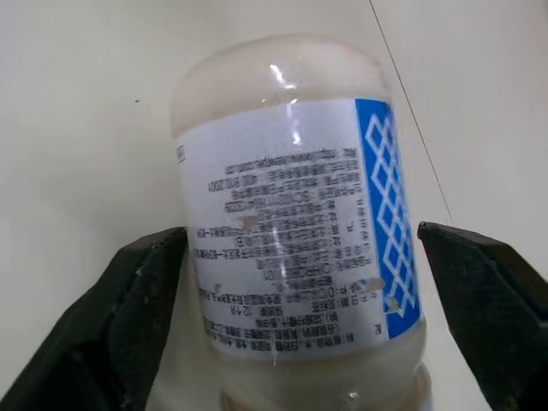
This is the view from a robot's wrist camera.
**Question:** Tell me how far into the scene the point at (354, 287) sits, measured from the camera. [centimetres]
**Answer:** 7.1 cm

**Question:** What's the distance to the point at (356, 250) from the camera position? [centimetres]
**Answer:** 7.3 cm

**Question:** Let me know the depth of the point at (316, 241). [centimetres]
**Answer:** 6.6 cm

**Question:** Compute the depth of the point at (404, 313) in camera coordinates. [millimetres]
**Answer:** 79 mm

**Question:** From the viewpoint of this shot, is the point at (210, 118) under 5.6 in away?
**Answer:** Yes

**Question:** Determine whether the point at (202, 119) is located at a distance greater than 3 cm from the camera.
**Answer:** Yes

